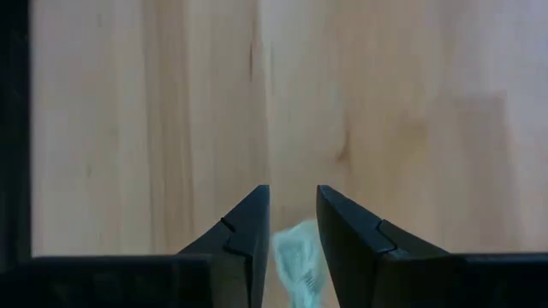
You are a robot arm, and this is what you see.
measured depth of the point at (x=533, y=156) - 0.151 m.
camera depth of the point at (x=118, y=153) - 0.163 m.
the point at (x=394, y=229) distance to camera - 0.072 m.
the packet at (x=296, y=256) distance to camera - 0.143 m.
the point at (x=360, y=62) distance from lens - 0.160 m.
the point at (x=15, y=52) distance from lens - 0.170 m.
the packet at (x=296, y=256) → the point at (x=533, y=156) length - 0.141 m.
the point at (x=59, y=128) depth value - 0.166 m.
